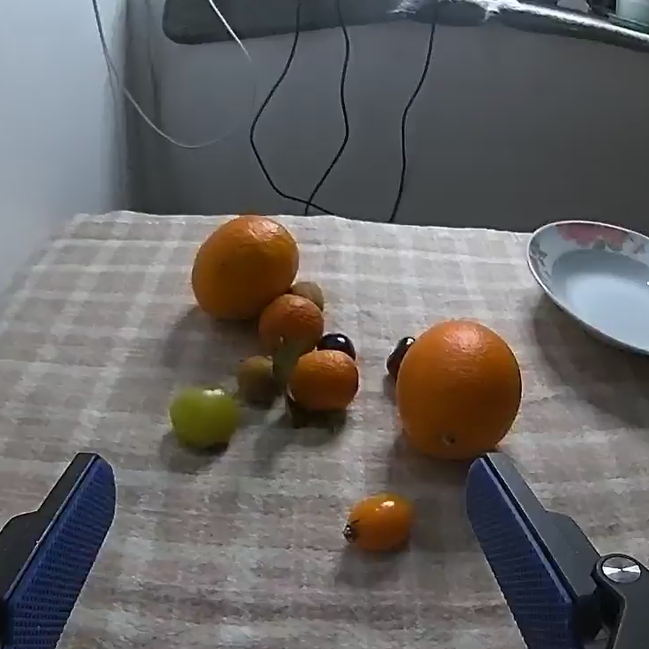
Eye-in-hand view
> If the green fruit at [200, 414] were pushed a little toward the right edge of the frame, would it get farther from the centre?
no
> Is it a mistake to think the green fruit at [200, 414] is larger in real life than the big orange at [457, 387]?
yes
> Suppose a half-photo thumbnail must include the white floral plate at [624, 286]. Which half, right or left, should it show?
right
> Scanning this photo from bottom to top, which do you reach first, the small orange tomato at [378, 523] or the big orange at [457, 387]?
the small orange tomato
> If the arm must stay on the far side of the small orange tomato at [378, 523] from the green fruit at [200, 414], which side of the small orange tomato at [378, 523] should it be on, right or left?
right
